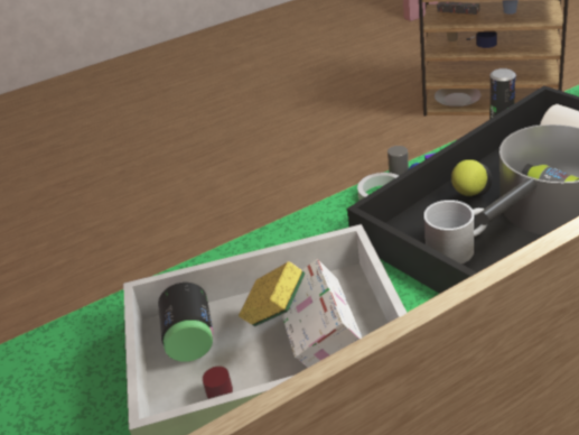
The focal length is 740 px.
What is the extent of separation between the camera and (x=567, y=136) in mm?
1356

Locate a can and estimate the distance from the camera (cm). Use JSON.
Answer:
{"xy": [501, 91], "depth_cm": 151.7}

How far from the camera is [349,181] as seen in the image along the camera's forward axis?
9.634 ft

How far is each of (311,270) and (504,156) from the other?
0.45 meters

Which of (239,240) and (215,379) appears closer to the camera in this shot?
(215,379)

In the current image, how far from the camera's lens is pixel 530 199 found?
125.0 cm

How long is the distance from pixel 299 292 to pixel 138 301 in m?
0.27

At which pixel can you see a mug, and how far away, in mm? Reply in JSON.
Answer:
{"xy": [451, 239], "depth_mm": 1216}

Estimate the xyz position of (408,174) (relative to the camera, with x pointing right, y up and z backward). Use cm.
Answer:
(22.1, 8.0, -136.4)

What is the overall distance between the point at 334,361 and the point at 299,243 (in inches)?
24.14

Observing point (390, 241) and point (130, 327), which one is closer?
point (130, 327)

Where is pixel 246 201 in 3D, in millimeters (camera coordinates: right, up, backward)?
(-165, 64, -2921)

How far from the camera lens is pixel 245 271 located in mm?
1245

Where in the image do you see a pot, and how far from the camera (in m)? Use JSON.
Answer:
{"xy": [545, 196], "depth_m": 1.229}

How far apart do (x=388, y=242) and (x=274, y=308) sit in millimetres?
269

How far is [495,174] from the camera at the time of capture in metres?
1.45

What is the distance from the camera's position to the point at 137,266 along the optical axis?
8.797 feet

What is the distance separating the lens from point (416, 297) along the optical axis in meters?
1.20

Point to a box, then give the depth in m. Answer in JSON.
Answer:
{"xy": [319, 317], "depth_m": 1.083}

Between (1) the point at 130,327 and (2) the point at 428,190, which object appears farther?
(2) the point at 428,190

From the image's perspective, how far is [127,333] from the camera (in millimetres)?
1125
